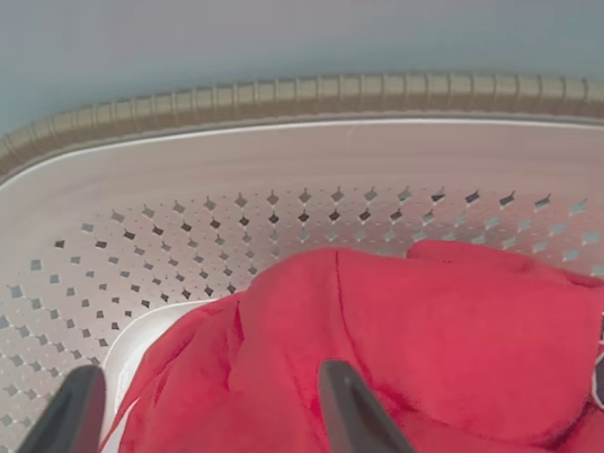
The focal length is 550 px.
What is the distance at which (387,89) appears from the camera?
17.3 centimetres

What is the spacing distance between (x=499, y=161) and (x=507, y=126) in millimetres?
14

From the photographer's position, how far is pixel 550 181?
19.2cm

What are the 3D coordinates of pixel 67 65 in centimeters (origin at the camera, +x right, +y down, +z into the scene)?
(-7.4, -5.1, 17.4)

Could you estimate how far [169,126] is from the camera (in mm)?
166

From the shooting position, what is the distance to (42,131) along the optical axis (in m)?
0.158

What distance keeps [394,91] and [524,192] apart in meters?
0.059

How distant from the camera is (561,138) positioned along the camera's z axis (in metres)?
0.180

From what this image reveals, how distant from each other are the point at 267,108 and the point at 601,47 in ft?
0.383

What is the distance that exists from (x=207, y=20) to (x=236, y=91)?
22mm

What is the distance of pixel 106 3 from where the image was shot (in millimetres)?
156

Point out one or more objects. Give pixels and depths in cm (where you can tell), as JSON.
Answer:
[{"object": "basket", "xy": [387, 95], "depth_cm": 17.4}, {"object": "clothes", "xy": [499, 427]}]

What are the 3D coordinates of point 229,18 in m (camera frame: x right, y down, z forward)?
(-0.021, -0.060, 0.169)

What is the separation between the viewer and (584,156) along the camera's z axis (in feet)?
0.602

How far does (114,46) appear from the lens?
0.170m
